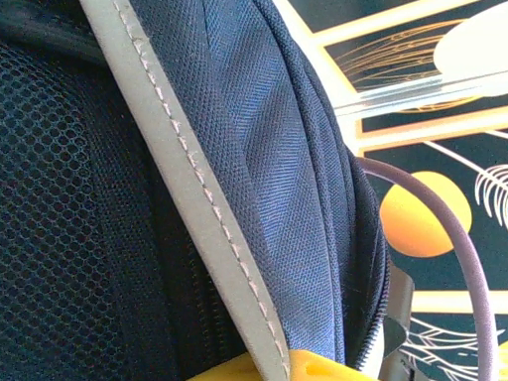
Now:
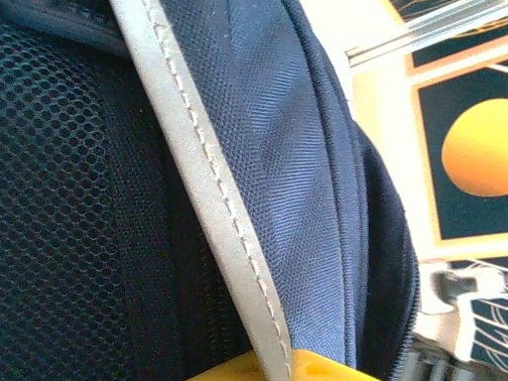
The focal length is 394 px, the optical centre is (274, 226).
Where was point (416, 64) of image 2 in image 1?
[364, 130]
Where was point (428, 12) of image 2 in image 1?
[377, 87]
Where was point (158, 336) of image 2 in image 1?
moved
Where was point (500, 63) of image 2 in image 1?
[434, 141]
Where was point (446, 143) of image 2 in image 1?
[384, 204]
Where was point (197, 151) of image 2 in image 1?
moved
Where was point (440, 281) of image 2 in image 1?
hidden
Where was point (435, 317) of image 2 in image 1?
hidden
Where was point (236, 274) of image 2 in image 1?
moved
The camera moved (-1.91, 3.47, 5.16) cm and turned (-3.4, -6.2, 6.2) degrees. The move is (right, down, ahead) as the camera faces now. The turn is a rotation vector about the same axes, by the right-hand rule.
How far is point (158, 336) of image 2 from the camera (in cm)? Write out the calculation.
Match in image 1: it moved, so can't triangulate
Depth by eye ≈ 9.3 cm
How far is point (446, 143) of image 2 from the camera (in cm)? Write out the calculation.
Match in image 1: (384, 204)
Lens distortion: small
Without the rotation = (384, 204) rotated by (3.4, 6.2, -6.2) degrees = (428, 165)
Shift in y = 165 - 143 = 22 px
Pixels from centre = 165 - 226 = -61 px
Depth = (focal length · move down - pixels from centre · move ahead) / shift = (394 · 3.47 - (-61) · 5.16) / 22 = (1367.18 - (-314.76)) / 22 = 1681.94 / 22 = 76.5 cm
